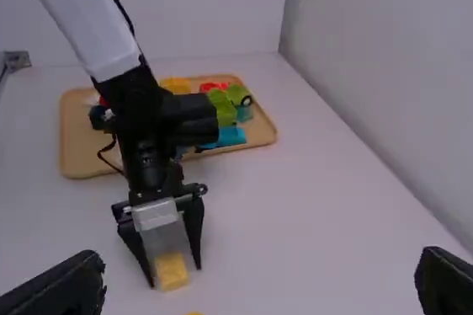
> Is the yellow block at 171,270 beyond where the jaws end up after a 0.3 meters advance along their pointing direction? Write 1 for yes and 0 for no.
0
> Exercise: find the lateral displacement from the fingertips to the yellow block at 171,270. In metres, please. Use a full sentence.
The arm's lateral step to align the jaws with the yellow block at 171,270 is 0.11 meters to the left.
